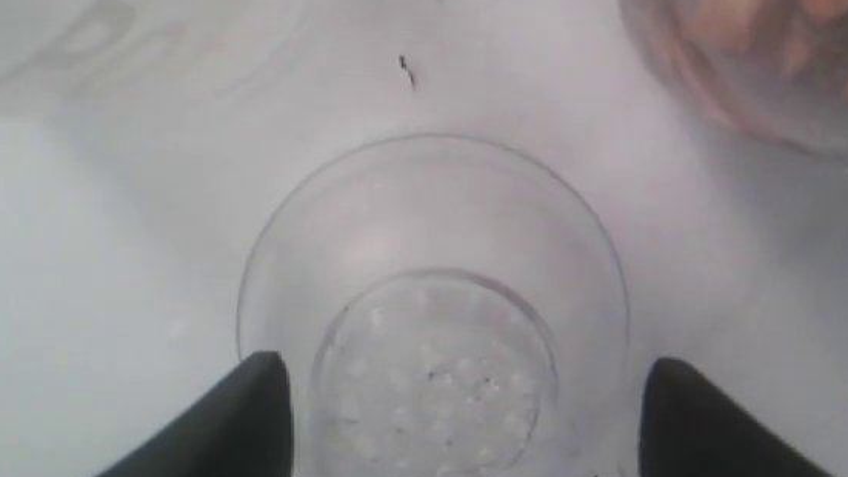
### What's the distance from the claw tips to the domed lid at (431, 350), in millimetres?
Straight-line range from the fingertips to the domed lid at (431, 350): 66 millimetres.

